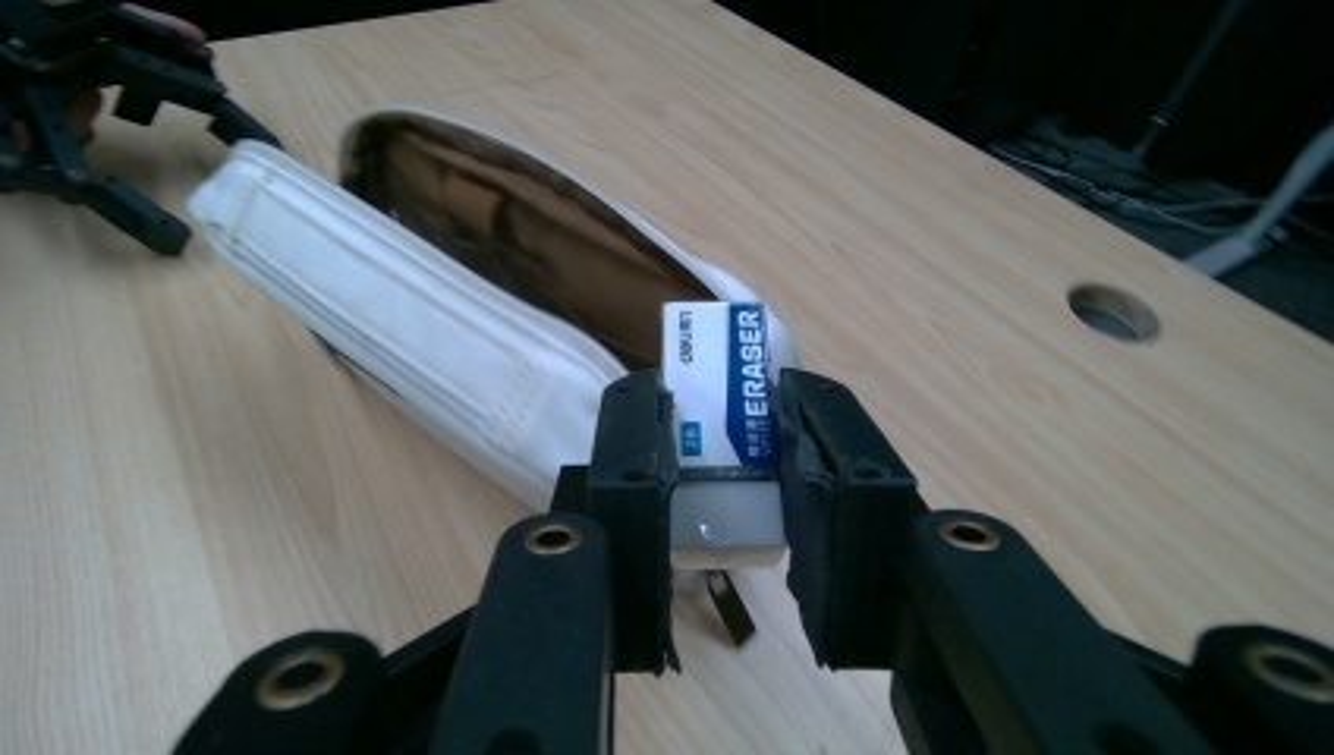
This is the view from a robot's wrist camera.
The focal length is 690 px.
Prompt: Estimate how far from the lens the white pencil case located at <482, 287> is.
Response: approximately 18.5 cm

